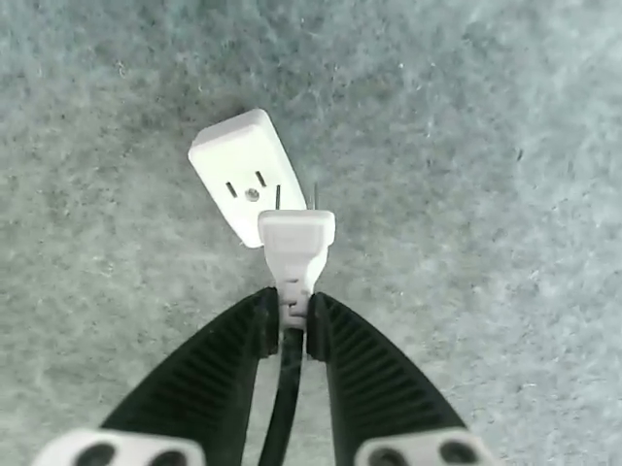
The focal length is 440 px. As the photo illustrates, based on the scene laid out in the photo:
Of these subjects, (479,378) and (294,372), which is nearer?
(294,372)

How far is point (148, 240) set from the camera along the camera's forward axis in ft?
0.639

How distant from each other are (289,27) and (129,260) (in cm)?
12.2

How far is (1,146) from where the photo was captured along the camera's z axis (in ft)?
0.576

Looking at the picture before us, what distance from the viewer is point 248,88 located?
0.539ft

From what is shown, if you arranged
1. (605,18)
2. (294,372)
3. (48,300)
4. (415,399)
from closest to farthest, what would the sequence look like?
(415,399), (294,372), (605,18), (48,300)

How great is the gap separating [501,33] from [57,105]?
0.166 metres

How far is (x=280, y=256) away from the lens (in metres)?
0.131

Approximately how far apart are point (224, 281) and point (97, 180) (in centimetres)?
6.8

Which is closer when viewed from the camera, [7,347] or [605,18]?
[605,18]

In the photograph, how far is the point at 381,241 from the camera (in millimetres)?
193

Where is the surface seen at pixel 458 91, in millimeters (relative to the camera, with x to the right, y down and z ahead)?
(51, -53, 163)

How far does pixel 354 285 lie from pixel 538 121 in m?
0.102

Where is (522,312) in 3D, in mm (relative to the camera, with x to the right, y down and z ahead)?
(96, 37, 209)

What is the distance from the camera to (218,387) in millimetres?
92

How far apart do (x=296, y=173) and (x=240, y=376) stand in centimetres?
9.9

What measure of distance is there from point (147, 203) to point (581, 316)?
0.206 metres

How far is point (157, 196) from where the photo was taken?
0.607 ft

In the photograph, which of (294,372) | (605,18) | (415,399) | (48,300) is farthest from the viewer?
(48,300)

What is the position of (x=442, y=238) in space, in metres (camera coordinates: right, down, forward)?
(0.053, 0.002, 0.192)

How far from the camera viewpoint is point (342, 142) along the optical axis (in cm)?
17.3

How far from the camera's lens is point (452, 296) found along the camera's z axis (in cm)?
20.5
